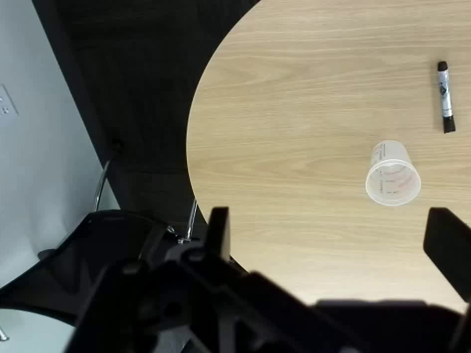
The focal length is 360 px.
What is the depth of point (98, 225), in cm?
144.2
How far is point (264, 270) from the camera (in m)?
1.029
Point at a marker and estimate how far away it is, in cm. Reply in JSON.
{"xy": [444, 94], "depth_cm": 64.0}
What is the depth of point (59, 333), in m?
1.560
